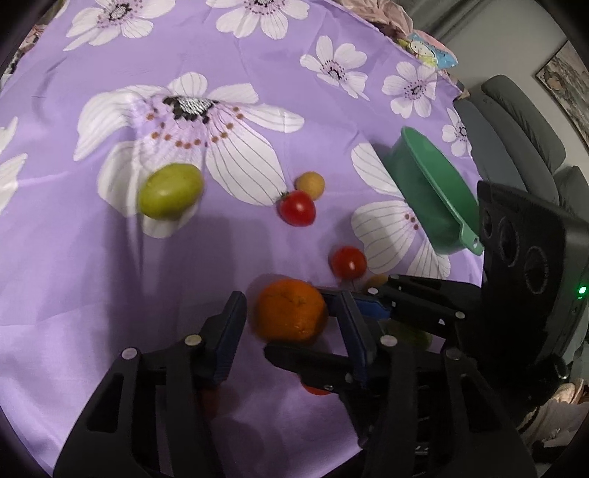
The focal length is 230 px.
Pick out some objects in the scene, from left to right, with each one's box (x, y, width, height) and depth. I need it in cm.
green oval fruit: [138, 163, 66, 57], 11.9 cm
red cherry tomato: [278, 190, 38, 36], 17.3 cm
small yellow-brown fruit: [295, 172, 30, 29], 19.6 cm
red cherry tomato: [330, 246, 37, 35], 17.0 cm
green plastic basket: [382, 127, 101, 128], 20.4 cm
green oval fruit: [386, 319, 47, 31], 15.3 cm

